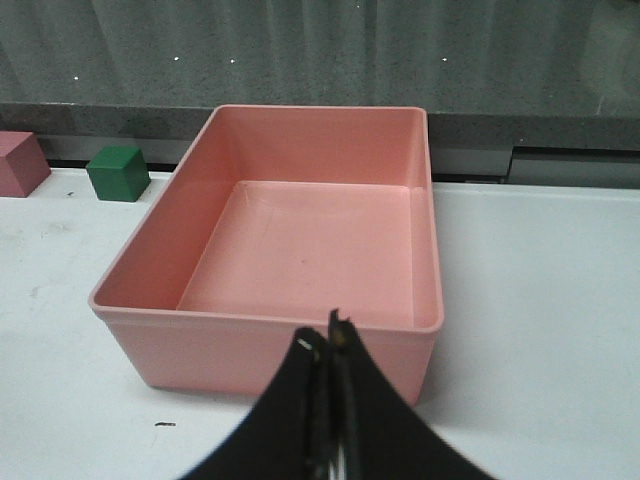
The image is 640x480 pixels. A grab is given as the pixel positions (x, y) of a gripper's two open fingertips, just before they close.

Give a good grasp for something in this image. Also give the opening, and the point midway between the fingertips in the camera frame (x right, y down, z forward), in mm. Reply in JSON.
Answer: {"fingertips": [[83, 181], [153, 181]], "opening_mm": 89, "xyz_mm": [-245, -58, 611]}

